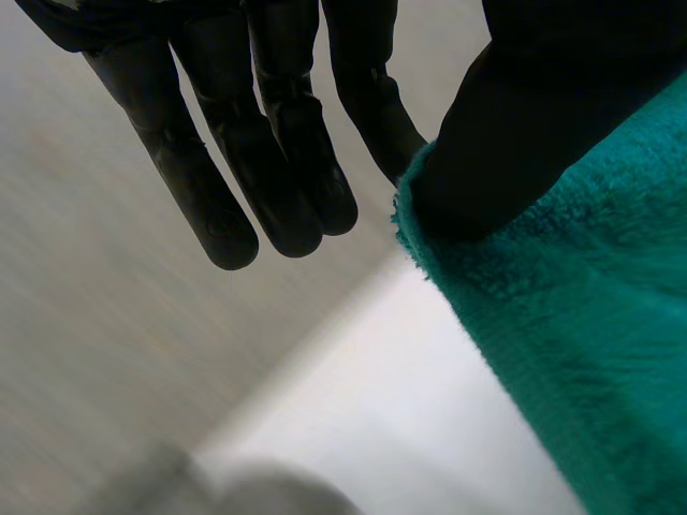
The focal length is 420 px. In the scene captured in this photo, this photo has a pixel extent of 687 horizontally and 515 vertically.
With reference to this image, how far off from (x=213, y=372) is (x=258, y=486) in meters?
0.278

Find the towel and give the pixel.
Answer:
[580,322]

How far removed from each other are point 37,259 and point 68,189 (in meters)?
0.086

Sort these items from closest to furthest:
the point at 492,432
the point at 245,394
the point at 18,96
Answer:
the point at 492,432
the point at 18,96
the point at 245,394

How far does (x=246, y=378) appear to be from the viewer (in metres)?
0.583

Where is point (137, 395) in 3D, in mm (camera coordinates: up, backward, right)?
(-169, -525, -259)

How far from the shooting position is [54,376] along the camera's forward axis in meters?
0.485

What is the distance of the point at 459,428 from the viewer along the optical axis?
0.325 metres

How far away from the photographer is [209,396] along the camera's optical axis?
56.3 cm

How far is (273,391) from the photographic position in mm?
578

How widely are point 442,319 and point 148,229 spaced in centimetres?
37.1

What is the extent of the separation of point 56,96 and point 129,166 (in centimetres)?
10.4

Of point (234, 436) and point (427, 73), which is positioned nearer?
point (234, 436)

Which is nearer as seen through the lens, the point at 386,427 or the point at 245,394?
the point at 386,427

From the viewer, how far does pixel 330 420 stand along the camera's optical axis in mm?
440

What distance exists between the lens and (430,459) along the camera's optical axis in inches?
12.51

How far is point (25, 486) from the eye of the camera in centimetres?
47.9

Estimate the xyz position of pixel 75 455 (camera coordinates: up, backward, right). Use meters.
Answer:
(-0.233, -0.499, -0.321)
